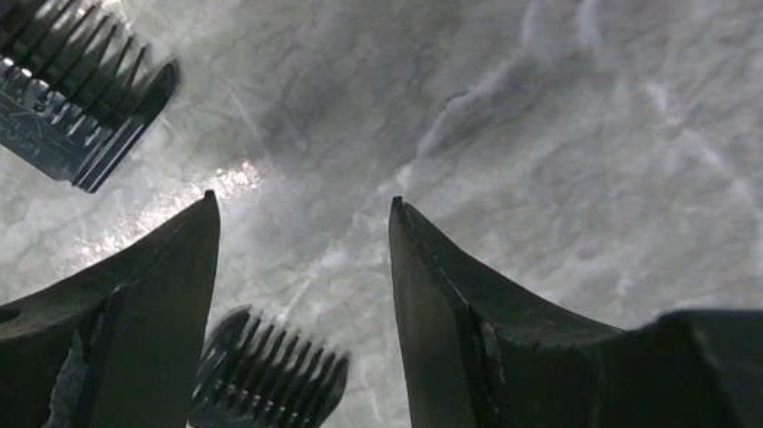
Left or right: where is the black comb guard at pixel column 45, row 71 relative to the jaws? Left.
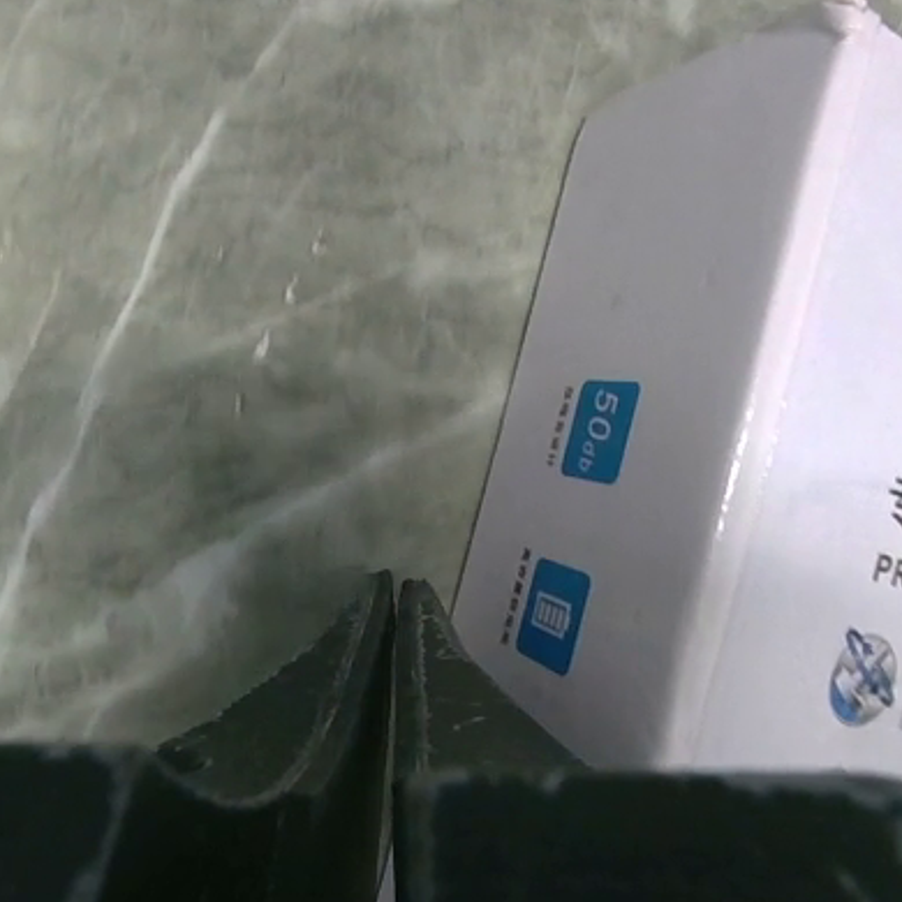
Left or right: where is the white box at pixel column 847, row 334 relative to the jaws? Right.
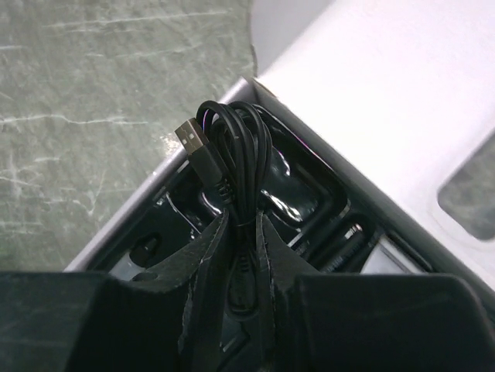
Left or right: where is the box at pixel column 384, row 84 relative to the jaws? Right.
